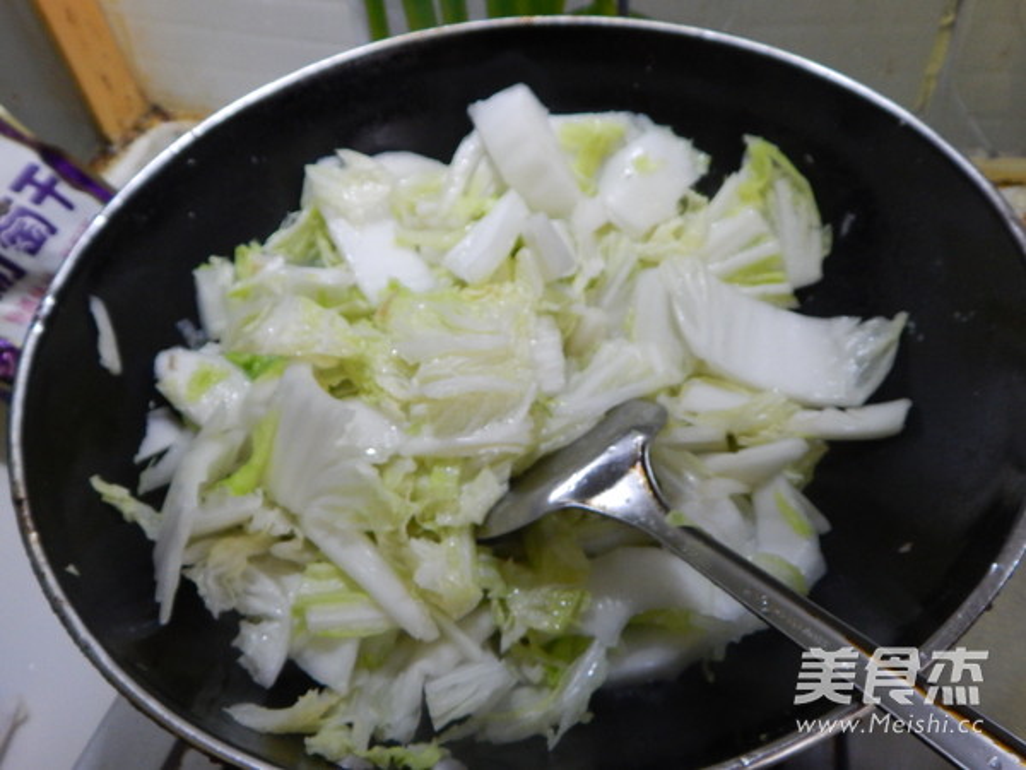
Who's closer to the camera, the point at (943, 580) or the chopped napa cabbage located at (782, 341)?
The point at (943, 580).
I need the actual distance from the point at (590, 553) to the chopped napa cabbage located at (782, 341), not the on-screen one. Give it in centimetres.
10.0 cm.
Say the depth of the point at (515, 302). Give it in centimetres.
45.6 cm.
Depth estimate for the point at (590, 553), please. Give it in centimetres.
44.8 cm.
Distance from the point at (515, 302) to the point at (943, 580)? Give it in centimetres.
15.9 cm.
